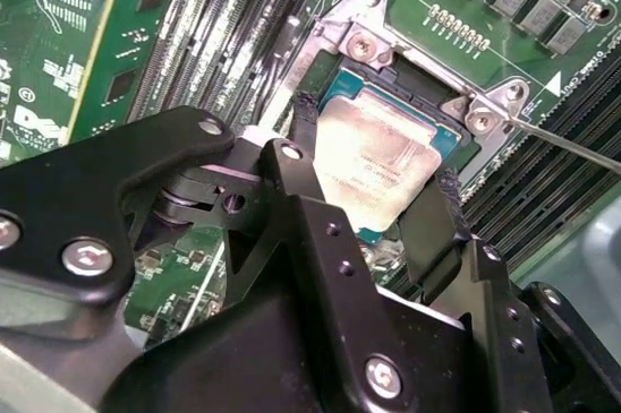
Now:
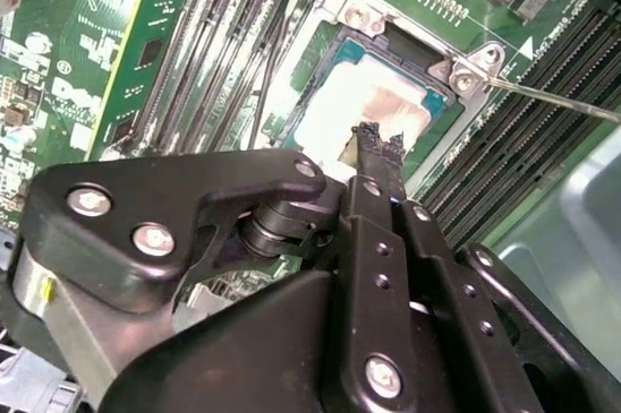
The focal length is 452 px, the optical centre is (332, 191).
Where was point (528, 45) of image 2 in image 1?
[556, 81]
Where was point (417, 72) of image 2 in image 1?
[428, 109]
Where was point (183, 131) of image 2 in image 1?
hidden
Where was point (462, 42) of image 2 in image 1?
[481, 76]
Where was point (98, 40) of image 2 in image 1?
[64, 66]
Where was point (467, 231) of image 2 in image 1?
hidden
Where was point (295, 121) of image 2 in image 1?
hidden
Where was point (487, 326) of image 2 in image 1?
on the gripper
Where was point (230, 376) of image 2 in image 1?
on the gripper
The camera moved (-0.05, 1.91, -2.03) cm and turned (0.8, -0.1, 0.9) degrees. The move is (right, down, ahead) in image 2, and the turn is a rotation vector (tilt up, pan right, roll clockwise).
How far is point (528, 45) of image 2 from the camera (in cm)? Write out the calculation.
Same point in image 1: (556, 81)
Lens distortion: small
Corrected for the turn = (556, 81) rotated by (-0.8, 0.1, -0.9) degrees = (555, 84)
Shift in y = 84 - 45 = 39 px
Pixels from centre = 84 - 191 = -107 px
Depth = (focal length * move down - pixels from centre * move ahead) / shift = (452 * 1.91 - (-107) * (-2.03)) / 39 = (863.32 - 217.21) / 39 = 646.11 / 39 = 16.6 cm
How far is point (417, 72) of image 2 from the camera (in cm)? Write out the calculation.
Same point in image 1: (428, 109)
Lens distortion: small
Corrected for the turn = (428, 109) rotated by (-0.8, 0.1, -0.9) degrees = (427, 114)
Shift in y = 114 - 72 = 42 px
Pixels from centre = 114 - 191 = -77 px
Depth = (focal length * move down - pixels from centre * move ahead) / shift = (452 * 1.91 - (-77) * (-2.03)) / 42 = (863.32 - 156.31) / 42 = 707.01 / 42 = 16.8 cm
